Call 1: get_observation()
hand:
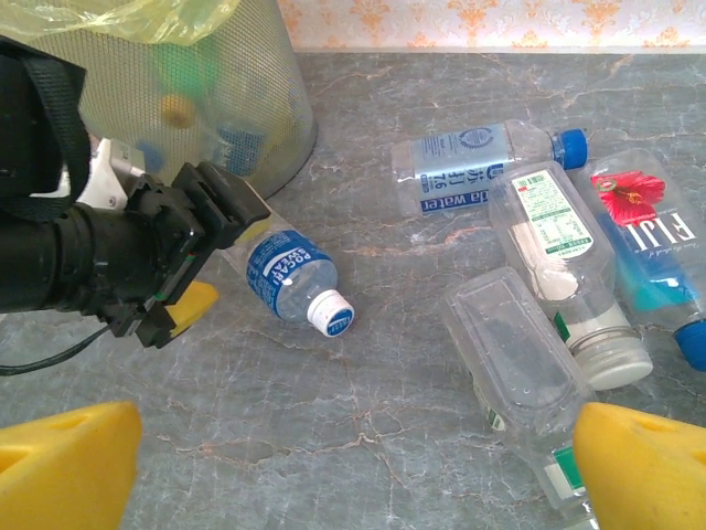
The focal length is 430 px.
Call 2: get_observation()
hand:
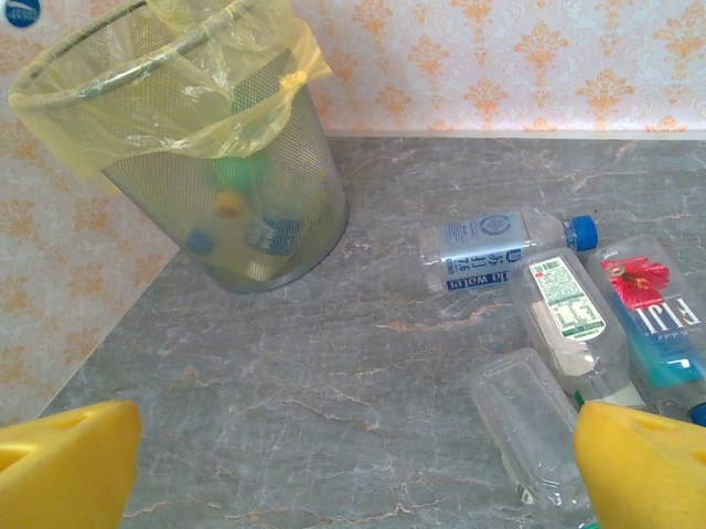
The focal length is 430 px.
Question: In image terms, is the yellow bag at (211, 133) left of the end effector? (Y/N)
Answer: Y

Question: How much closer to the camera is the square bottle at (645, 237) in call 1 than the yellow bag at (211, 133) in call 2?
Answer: 2.8 inches

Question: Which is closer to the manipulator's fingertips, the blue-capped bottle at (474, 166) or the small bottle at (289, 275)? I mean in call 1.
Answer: the small bottle

